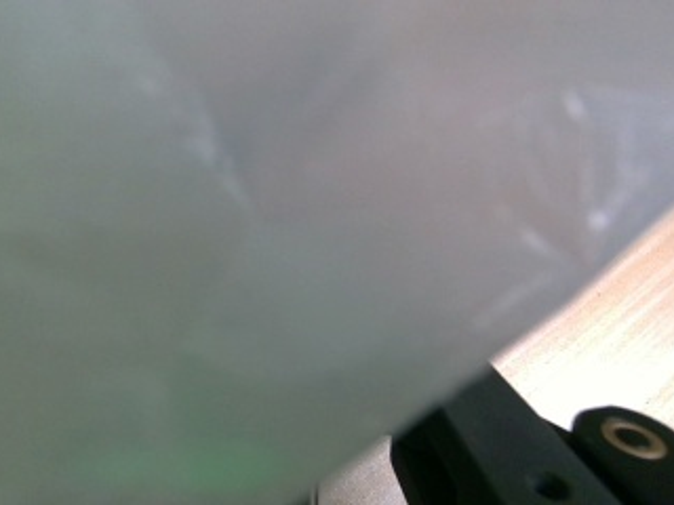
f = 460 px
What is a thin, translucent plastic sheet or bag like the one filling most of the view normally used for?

Wrapping or holding items

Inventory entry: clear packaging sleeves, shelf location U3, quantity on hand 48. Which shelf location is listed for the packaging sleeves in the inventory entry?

U3

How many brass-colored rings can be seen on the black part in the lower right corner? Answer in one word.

One

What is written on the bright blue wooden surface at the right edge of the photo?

The wooden surface is light tan, not blue, and shows no writing.

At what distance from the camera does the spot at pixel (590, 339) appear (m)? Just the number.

0.143

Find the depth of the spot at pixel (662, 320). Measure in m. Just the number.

0.154

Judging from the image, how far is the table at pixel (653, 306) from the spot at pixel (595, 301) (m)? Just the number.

0.021

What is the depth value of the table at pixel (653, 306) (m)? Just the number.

0.157

